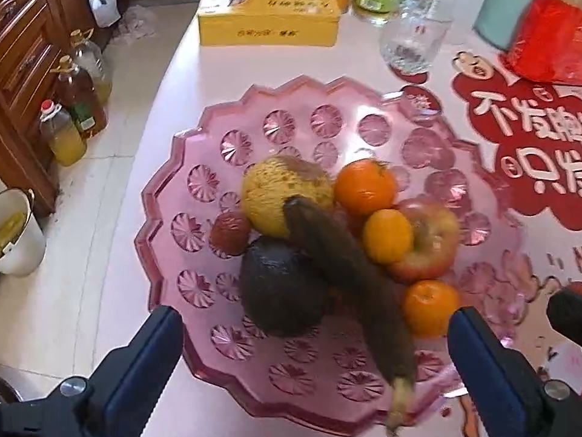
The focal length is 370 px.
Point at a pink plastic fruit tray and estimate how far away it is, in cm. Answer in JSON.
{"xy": [321, 379], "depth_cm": 21.4}
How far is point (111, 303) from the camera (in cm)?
26.1
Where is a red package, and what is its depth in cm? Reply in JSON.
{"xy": [577, 26], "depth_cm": 39.7}
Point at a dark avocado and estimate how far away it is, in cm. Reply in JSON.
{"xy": [284, 288], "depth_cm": 21.5}
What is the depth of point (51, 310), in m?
0.90
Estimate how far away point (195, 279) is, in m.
0.24
